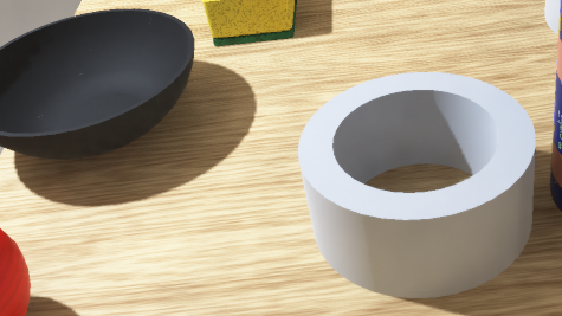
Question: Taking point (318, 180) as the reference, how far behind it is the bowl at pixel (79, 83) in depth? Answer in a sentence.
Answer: Relative to the camera, the bowl at pixel (79, 83) is deeper than point (318, 180) by 18.0cm.

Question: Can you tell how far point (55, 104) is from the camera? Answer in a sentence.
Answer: From the lens, point (55, 104) is about 49.6cm away.

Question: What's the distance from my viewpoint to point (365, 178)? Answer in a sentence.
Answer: From where the picture was taken, point (365, 178) is about 39.1cm away.

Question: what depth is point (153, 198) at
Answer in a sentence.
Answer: The distance between the lens and point (153, 198) is 41.4cm.

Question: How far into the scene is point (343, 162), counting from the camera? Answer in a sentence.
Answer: Point (343, 162) sits 36.8cm from the camera.

